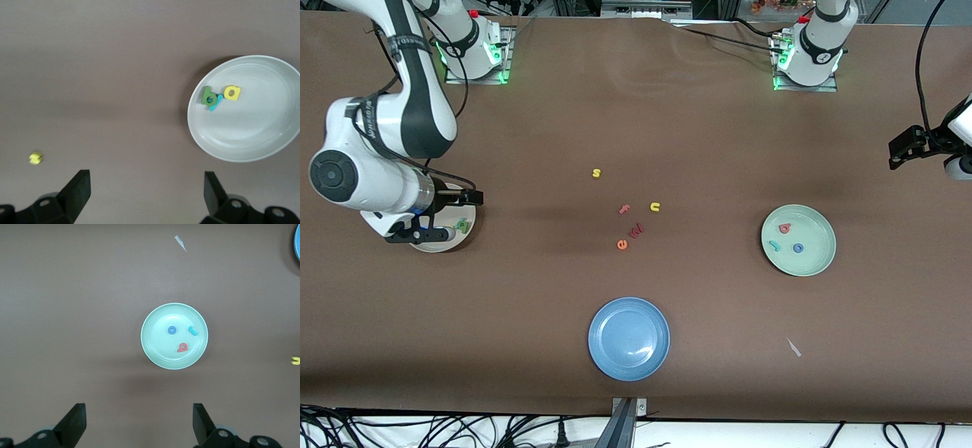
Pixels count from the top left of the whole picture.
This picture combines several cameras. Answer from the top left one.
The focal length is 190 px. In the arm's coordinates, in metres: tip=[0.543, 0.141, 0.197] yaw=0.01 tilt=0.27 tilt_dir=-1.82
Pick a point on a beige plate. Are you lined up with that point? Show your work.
Beige plate: at (281, 134)
Going straight down, the gripper lands at: (162, 97)
Offset right in the picture ≈ 0.217 m
Offset up in the picture ≈ -0.065 m
Picture right, in the arm's axes = (cos(yaw), sin(yaw)) = (cos(0.01), sin(0.01)) = (1.000, 0.010)
Picture up, in the arm's axes = (-sin(yaw), cos(yaw)) = (-0.010, 1.000)
Move = offset right · picture right + offset up · picture up = 0.217 · (1.000, 0.010) + (-0.065) · (-0.010, 1.000) = (0.218, -0.063) m
Goal = tip + move = (0.543, 0.141) + (0.218, -0.063) = (0.761, 0.078) m
Distance to move = √(0.218² + (-0.063)²) = 0.227 m
Lined up (within 0.02 m)? 0.227 ≥ 0.02, so no
